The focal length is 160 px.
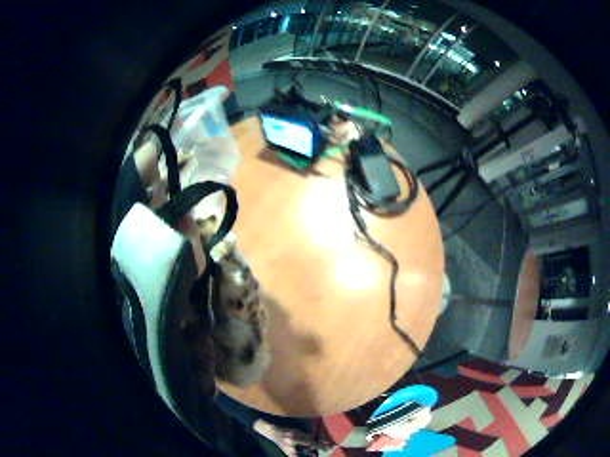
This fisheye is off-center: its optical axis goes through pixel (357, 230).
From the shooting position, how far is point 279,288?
23.1 centimetres

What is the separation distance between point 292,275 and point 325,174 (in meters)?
0.20

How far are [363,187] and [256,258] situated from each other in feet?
0.79

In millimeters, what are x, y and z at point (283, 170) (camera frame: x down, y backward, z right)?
(-121, -276, -150)

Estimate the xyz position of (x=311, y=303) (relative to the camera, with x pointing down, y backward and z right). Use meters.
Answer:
(0.125, -0.239, -0.078)

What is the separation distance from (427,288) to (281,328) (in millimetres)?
301

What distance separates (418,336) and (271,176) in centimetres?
45.1

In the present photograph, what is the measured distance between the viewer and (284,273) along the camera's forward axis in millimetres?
239

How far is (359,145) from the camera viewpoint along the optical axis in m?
0.28

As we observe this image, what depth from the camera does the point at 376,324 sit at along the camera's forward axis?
0.836 ft

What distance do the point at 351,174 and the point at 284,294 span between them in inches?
10.15

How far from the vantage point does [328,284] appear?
0.25m

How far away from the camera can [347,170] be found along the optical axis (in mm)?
304

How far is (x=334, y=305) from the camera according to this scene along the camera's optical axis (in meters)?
0.25

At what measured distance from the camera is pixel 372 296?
0.27 m

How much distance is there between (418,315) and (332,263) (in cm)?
21.0

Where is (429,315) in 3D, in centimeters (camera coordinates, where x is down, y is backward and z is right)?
(18.7, -28.7, 15.9)

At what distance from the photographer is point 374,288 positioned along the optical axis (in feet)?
0.90

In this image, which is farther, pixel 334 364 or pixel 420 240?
pixel 420 240
